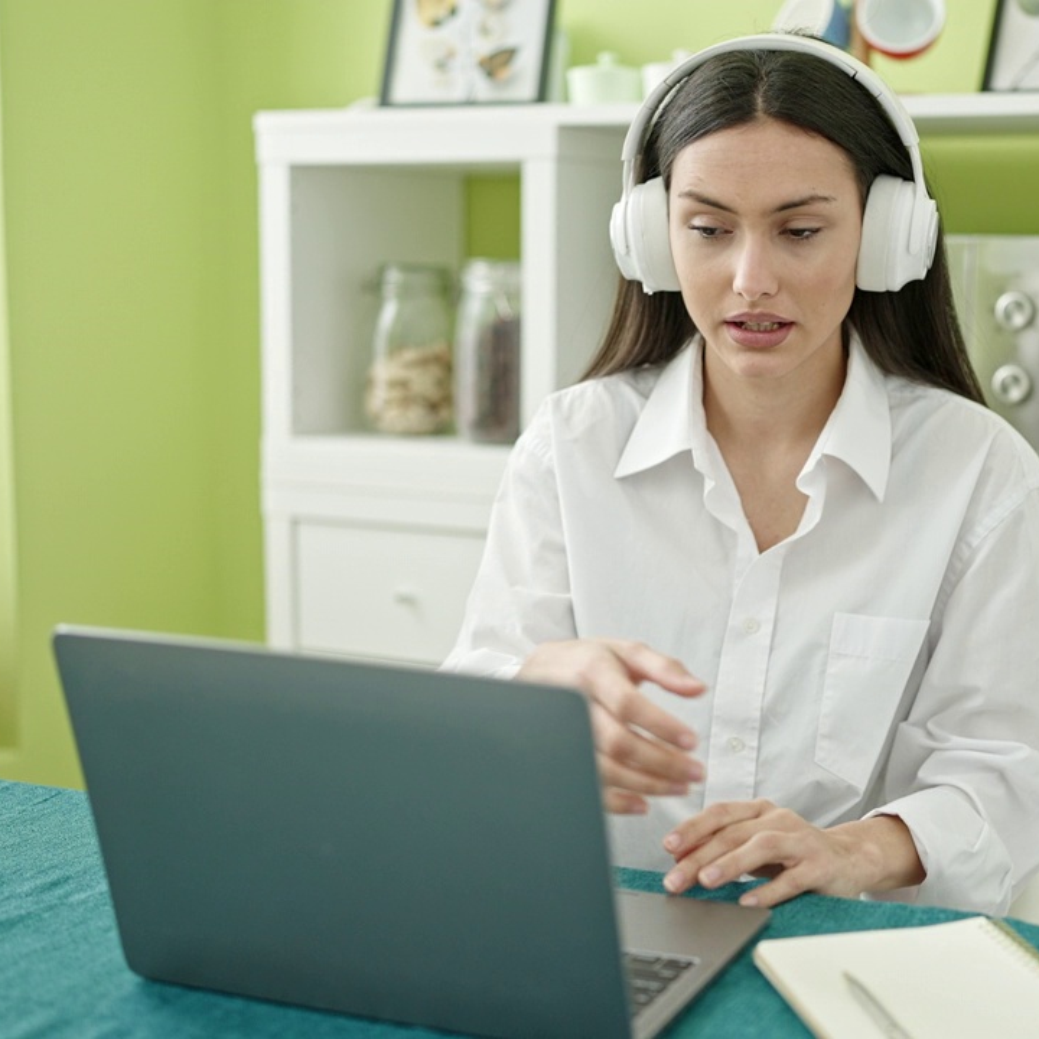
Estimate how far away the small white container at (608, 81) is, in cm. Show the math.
Endpoints: (566, 78), (642, 78)
Actual size ≈ 10.7 cm
Size in the image = 642 − 566 = 76 px
Focal length ≈ 1760 px
Depth = focal length × actual size ÷ size in the image = 1760 × 10.7 ÷ 76 = 247.8 cm
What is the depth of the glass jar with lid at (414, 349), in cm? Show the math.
Endpoints: (408, 263), (408, 436)
Actual size ≈ 26.4 cm
Size in the image = 436 − 263 = 173 px
Depth = focal length × actual size ÷ size in the image = 1760 × 26.4 ÷ 173 = 268.6 cm
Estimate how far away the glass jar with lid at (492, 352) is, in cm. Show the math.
Endpoints: (488, 259), (486, 443)
Actual size ≈ 27.1 cm
Size in the image = √((488 − 486)² + (443 − 259)²) = 184 px
Depth = focal length × actual size ÷ size in the image = 1760 × 27.1 ÷ 184 = 259.2 cm
